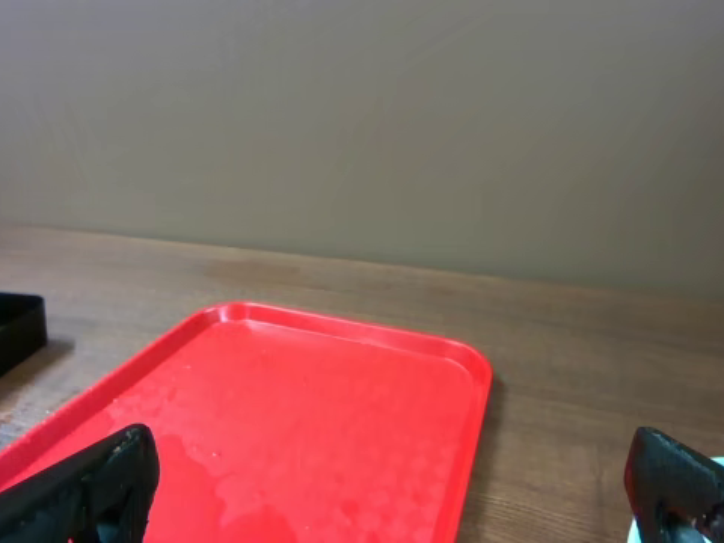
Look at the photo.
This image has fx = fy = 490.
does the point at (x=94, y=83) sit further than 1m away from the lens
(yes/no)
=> no
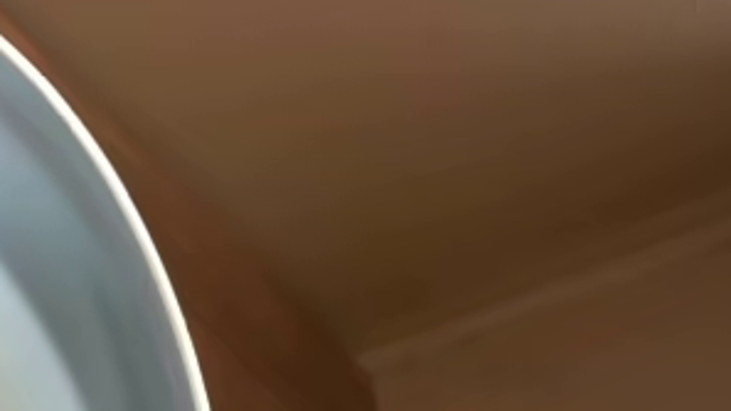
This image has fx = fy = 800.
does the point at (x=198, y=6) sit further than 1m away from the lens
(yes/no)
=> no
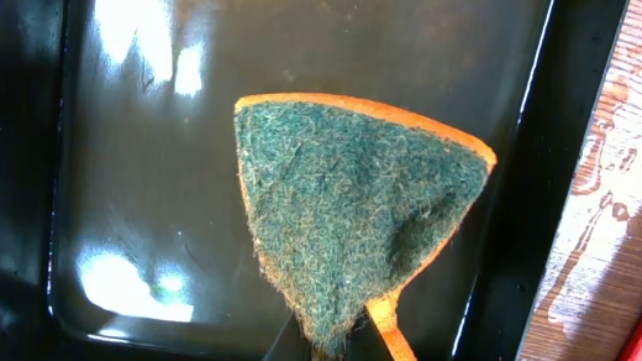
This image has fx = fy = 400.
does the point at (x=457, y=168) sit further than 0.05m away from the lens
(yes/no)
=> yes
